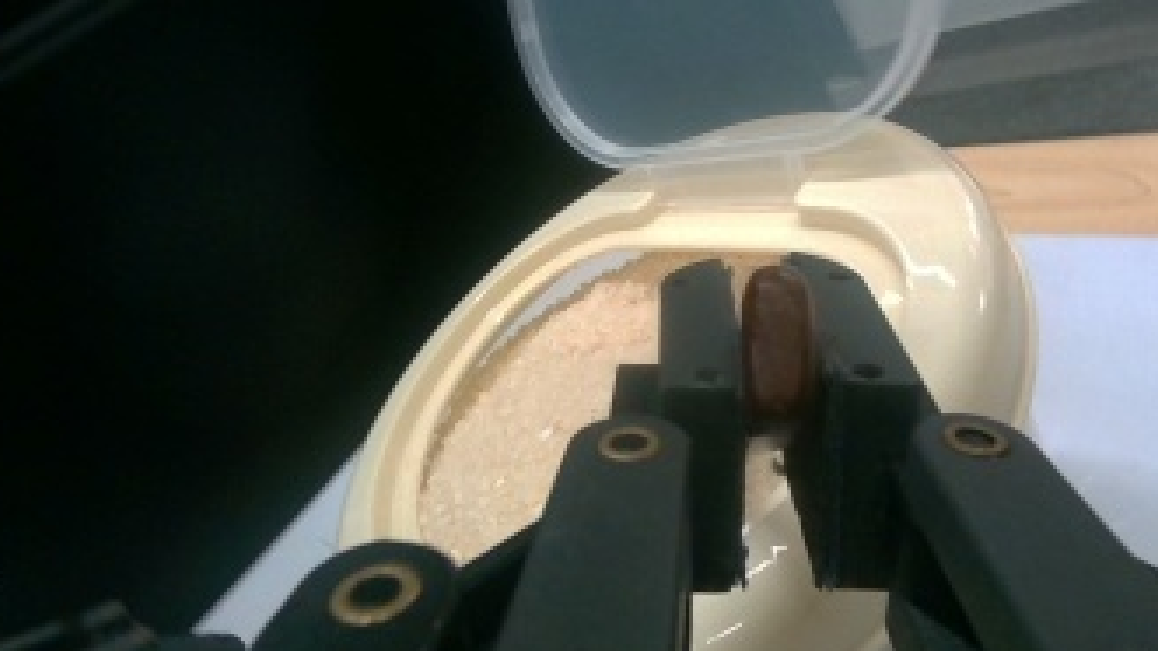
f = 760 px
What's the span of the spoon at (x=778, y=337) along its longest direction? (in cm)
2.1 centimeters.

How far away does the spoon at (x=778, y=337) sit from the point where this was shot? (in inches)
3.5 inches.

